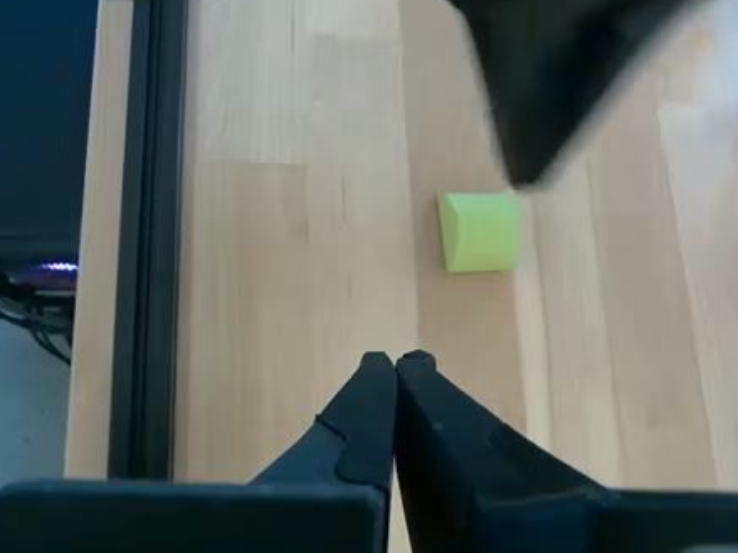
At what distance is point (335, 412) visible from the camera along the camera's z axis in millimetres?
76

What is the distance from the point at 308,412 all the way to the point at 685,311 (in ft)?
0.627

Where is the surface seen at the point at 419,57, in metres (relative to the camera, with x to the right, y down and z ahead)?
(0.024, -0.108, 0.270)

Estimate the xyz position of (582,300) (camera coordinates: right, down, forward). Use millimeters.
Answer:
(100, 11, 260)

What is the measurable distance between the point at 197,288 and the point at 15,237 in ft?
1.362

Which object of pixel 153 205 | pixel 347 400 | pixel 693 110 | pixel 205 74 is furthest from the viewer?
pixel 693 110

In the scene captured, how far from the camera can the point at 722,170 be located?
0.300 m

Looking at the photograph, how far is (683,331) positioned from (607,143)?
0.332 ft

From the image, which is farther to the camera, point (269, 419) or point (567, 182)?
point (567, 182)

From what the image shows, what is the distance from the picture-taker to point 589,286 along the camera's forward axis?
0.263 meters

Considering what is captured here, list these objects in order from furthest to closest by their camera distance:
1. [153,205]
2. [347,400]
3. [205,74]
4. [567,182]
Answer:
1. [567,182]
2. [205,74]
3. [153,205]
4. [347,400]

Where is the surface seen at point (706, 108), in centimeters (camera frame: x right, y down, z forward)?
(18.6, -9.3, 30.8)

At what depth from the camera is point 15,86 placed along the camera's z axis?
1.816 ft

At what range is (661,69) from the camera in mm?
307

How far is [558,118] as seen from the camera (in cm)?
14.0

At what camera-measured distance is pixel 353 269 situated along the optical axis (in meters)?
0.236

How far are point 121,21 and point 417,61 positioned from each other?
0.135m

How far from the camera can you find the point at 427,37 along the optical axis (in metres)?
0.274

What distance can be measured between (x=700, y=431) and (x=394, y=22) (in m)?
0.244

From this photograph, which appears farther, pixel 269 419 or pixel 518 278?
pixel 518 278

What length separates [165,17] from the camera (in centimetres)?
22.7

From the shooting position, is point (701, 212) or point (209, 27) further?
point (701, 212)
